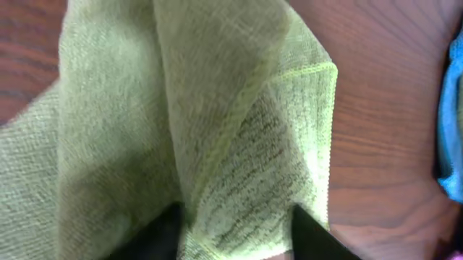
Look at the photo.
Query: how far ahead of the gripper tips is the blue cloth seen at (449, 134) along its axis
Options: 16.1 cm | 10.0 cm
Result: 16.1 cm
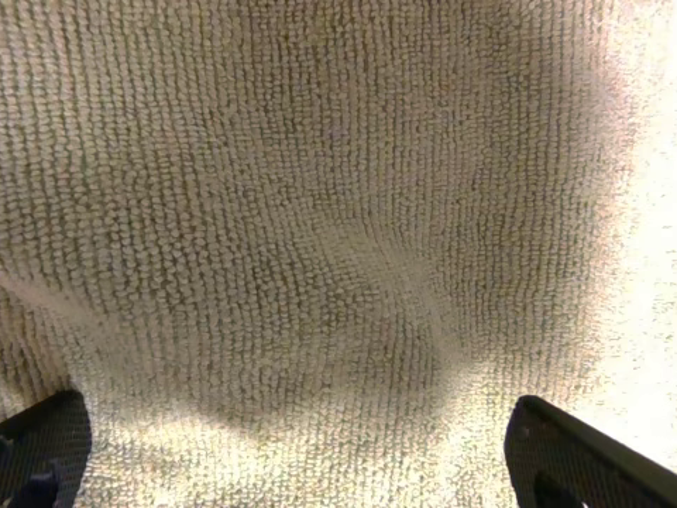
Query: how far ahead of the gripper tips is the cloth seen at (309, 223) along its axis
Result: 1.3 cm
